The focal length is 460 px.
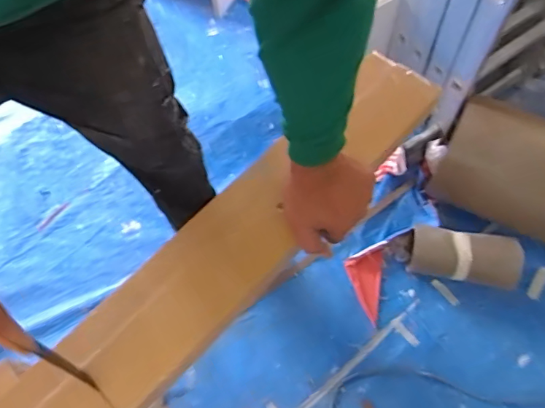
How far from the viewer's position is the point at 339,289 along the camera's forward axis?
3.972 feet

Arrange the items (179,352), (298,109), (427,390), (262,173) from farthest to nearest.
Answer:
(427,390) > (262,173) > (179,352) > (298,109)

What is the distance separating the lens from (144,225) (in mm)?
1322

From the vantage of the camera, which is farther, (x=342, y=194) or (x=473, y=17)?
(x=473, y=17)

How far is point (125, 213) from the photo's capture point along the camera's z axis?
4.400 feet

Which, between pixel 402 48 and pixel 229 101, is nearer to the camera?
pixel 402 48

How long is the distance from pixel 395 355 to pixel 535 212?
488 millimetres

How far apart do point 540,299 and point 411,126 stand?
2.662 ft

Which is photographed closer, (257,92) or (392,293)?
(392,293)

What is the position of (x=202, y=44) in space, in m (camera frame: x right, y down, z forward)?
(-0.244, -0.556, 1.612)

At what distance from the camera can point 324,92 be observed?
17.34 inches

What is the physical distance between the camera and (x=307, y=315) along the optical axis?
1.201 metres

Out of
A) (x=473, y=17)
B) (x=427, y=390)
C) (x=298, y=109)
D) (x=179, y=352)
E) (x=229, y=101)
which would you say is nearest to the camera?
(x=298, y=109)

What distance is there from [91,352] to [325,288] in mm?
779

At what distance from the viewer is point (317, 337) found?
1174mm

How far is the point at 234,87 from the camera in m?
1.488

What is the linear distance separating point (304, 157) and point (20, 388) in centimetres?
42.9

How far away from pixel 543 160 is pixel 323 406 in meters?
0.781

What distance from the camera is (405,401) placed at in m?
1.091

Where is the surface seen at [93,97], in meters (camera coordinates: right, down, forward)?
(-0.226, -0.134, 0.584)

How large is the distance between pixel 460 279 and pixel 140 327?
0.885 meters

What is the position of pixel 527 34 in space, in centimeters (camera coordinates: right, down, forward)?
(70.5, -46.8, 127.5)

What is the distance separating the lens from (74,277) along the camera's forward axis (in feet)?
4.228
